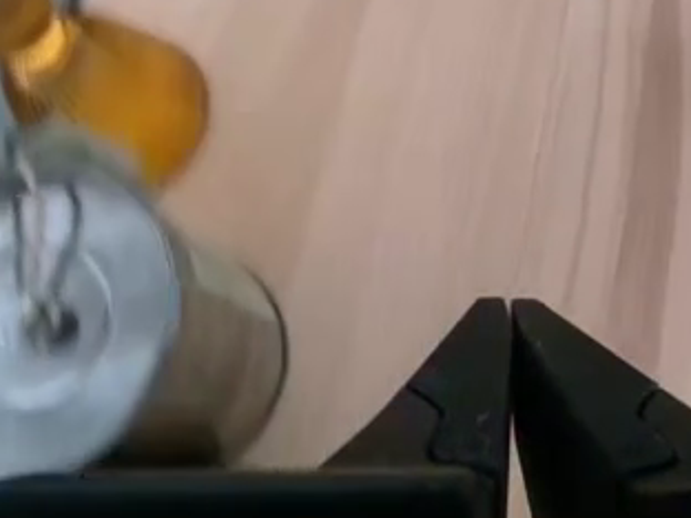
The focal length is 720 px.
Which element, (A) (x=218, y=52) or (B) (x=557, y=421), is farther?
(A) (x=218, y=52)

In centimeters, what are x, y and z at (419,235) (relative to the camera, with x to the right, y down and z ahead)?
(2.7, -0.8, 25.1)

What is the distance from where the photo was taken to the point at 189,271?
0.177m

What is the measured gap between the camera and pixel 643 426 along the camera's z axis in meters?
0.064

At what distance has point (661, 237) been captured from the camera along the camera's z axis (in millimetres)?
373

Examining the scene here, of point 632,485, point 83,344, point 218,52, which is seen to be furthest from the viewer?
point 218,52

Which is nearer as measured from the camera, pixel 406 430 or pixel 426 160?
pixel 406 430

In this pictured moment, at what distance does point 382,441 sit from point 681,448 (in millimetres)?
26

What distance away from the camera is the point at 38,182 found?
18.0 cm

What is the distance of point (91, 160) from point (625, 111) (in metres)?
0.313

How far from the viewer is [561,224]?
387 mm

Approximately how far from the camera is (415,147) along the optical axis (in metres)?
0.259

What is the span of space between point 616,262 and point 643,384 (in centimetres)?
32.4

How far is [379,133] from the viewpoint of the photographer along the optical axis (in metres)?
0.264

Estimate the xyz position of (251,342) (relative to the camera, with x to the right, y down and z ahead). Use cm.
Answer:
(-2.6, 2.4, 21.5)

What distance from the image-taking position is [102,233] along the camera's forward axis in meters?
0.174

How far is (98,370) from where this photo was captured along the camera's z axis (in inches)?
6.49

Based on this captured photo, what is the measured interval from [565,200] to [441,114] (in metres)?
0.157

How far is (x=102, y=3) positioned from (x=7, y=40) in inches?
4.03

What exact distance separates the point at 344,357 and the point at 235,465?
49 millimetres

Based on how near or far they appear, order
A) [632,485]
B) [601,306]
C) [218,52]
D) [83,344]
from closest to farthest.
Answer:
1. [632,485]
2. [83,344]
3. [218,52]
4. [601,306]

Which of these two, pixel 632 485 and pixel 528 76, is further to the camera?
pixel 528 76

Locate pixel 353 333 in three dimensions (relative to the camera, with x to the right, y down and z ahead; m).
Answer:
(0.004, 0.025, 0.247)
